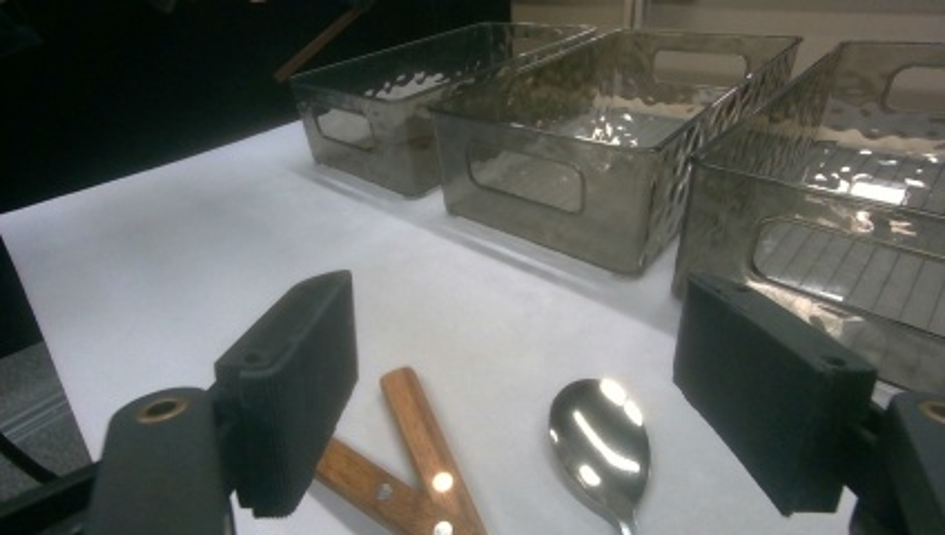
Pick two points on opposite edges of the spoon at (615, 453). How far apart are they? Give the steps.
Physical span ≈ 3.3 cm
Opposite edges: (564, 469), (647, 444)
Span in pixels = √((647 - 564)² + (469 - 444)²) = 87 px
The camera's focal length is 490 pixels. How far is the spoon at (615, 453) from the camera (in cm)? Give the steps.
Depth = focal length × physical span / span in pixels = 490 × 3.3 / 87 = 18.6 cm
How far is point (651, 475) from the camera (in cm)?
17.8
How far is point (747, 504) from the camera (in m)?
0.17
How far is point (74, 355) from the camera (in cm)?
26.2
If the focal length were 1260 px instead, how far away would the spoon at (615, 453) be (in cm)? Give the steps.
Depth = focal length × physical span / span in pixels = 1260 × 3.3 / 87 = 47.8 cm
